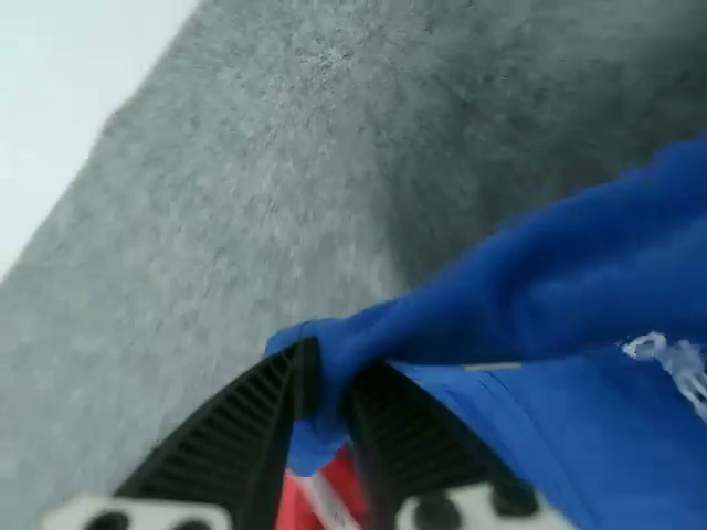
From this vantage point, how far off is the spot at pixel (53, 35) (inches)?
It's roughly 11.4 inches from the lens.
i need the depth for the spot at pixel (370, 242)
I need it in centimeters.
Roughly 26.1 centimeters from the viewpoint.
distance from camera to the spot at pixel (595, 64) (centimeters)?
22.1 centimeters from the camera.
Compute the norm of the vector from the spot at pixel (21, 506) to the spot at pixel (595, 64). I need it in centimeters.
It's about 46.6 centimeters.
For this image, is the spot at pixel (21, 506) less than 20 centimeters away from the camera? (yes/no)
no
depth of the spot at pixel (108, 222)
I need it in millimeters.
The depth is 334 millimeters.
